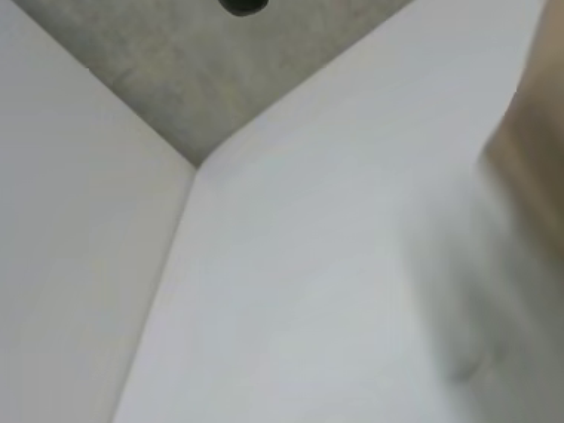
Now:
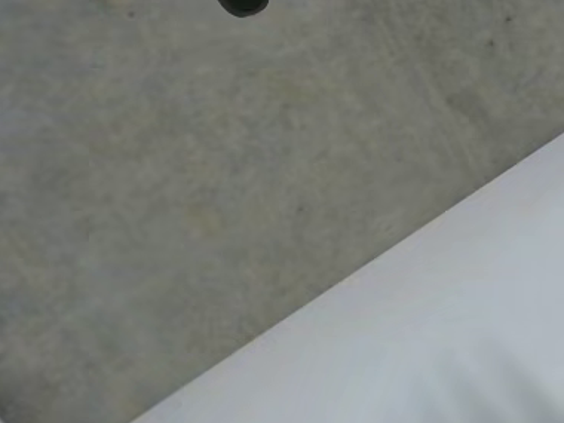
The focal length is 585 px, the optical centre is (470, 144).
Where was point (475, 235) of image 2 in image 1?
out of view
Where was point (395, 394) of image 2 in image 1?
[469, 76]
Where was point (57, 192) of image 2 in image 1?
out of view
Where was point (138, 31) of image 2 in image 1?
out of view
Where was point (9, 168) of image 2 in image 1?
out of view
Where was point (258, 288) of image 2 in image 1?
[335, 11]
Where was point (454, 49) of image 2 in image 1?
out of view
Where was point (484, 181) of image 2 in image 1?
out of view
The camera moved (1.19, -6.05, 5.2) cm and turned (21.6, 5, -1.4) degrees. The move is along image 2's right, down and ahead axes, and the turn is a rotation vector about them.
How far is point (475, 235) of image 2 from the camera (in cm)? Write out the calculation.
In image 1: out of view, so can't triangulate
Depth ~ 64.3 cm
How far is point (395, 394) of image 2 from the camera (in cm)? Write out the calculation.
In image 1: (469, 76)
Lens distortion: small
With the camera's turn undone = (469, 76) rotated by (-21.6, -5, 1.4) degrees = (415, 300)
Disparity in y = 300 - 394 = -94 px
Pixels from centre = 300 - 144 = 156 px
Depth = (focal length * move down - pixels from centre * move ahead) / disparity = (585 * (-6.05) - 156 * 5.2) / (-94) = (-3539.25 - 811.2) / (-94) = -4350.45 / (-94) = 46.3 cm
